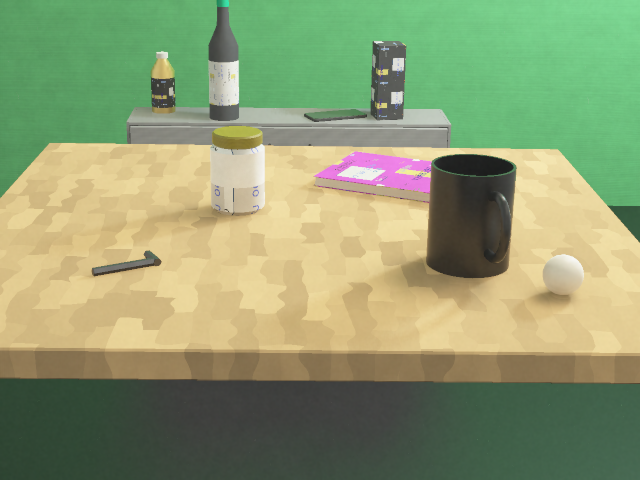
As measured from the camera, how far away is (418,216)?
4.194 ft

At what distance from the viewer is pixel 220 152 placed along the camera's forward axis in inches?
48.96

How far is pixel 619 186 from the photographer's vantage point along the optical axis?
3.779 meters

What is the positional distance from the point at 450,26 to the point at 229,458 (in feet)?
6.305

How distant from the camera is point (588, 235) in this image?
1.223 m

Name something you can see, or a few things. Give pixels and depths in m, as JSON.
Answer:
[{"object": "hex key", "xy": [128, 265], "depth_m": 1.093}, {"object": "jar", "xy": [237, 170], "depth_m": 1.244}]

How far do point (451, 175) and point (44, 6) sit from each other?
272.9 cm

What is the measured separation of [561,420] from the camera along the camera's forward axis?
2330 mm

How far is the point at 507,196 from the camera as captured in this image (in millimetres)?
1076

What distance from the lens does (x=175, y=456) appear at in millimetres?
2163

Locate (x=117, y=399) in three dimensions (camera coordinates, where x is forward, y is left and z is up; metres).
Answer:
(2.386, 0.452, -0.356)

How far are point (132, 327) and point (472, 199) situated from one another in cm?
35.7

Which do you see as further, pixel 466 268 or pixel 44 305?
pixel 466 268

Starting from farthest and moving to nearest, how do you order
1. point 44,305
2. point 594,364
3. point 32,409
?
point 32,409 > point 44,305 > point 594,364

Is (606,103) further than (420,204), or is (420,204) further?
(606,103)

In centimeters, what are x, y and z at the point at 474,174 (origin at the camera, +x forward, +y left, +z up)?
(114.1, -16.5, 7.0)

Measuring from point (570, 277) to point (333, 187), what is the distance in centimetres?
42.9

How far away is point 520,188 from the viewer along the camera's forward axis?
1395mm
